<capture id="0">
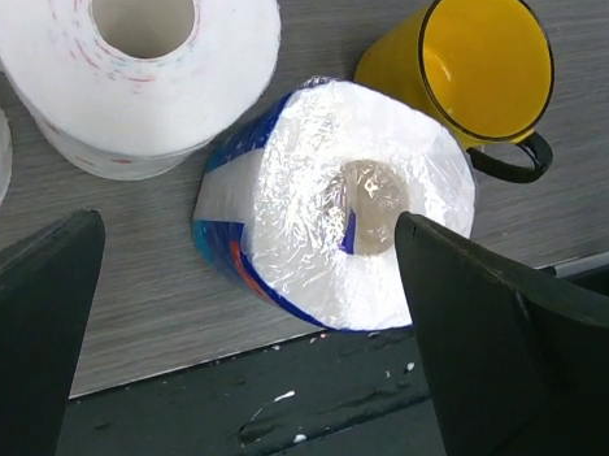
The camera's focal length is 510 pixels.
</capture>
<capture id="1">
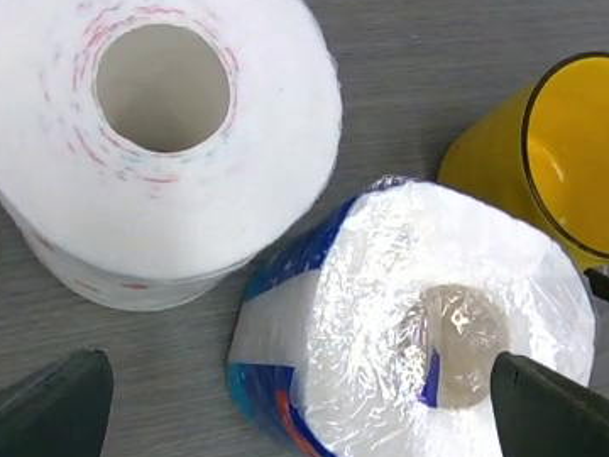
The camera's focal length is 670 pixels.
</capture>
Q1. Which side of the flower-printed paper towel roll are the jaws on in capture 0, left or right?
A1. right

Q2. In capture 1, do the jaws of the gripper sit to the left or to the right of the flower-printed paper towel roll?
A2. right

